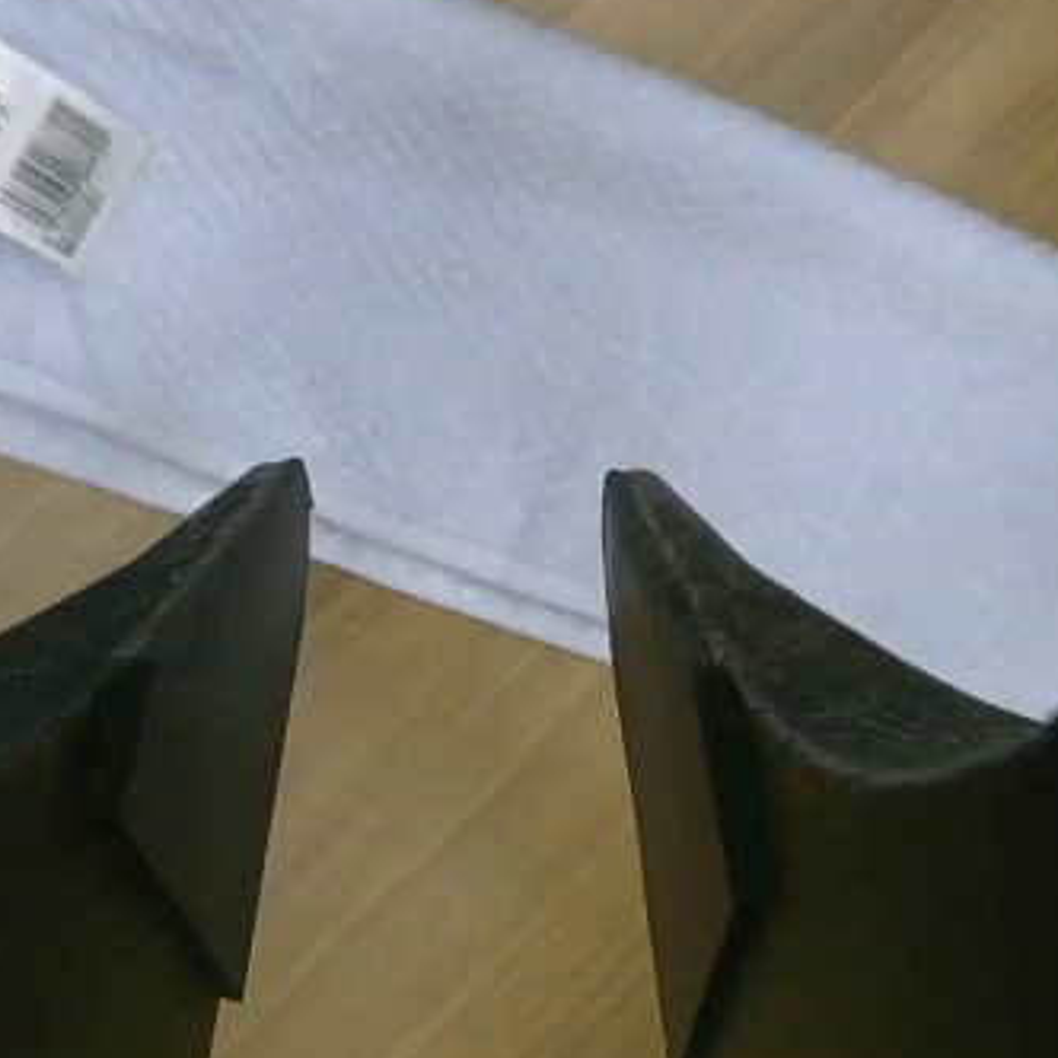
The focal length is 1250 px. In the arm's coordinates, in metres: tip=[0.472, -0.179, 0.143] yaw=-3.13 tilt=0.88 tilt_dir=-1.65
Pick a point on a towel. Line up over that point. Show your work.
Towel: at (419, 246)
Going straight down, the gripper lands at: (409, 420)
Error right in the picture ≈ 0.002 m
Error up in the picture ≈ 0.038 m
Picture right, in the arm's axes = (cos(yaw), sin(yaw)) = (cos(-3.13), sin(-3.13)) = (-1.000, -0.012)
Picture up, in the arm's axes = (-sin(yaw), cos(yaw)) = (0.012, -1.000)
Move = error right × picture right + error up × picture up = 0.002 × (-1.000, -0.012) + 0.038 × (0.012, -1.000) = (-0.002, -0.038) m
Goal = tip + move = (0.472, -0.179) + (-0.002, -0.038) = (0.470, -0.217) m
Length of the move = √((-0.002)² + (-0.038)²) = 0.038 m
Lined up before the move (within 0.02 m)? 0.038 ≥ 0.02, so no
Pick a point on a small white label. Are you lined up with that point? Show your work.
Small white label: at (17, 144)
Going straight down, the gripper lands at: (409, 420)
Error right in the picture ≈ -0.080 m
Error up in the picture ≈ 0.058 m
Picture right, in the arm's axes = (cos(yaw), sin(yaw)) = (cos(-3.13), sin(-3.13)) = (-1.000, -0.012)
Picture up, in the arm's axes = (-sin(yaw), cos(yaw)) = (0.012, -1.000)
Move = error right × picture right + error up × picture up = -0.080 × (-1.000, -0.012) + 0.058 × (0.012, -1.000) = (0.081, -0.057) m
Goal = tip + move = (0.472, -0.179) + (0.081, -0.057) = (0.553, -0.236) m
Length of the move = √(0.081² + (-0.057)²) = 0.099 m
Lined up (within 0.02 m)? 0.099 ≥ 0.02, so no
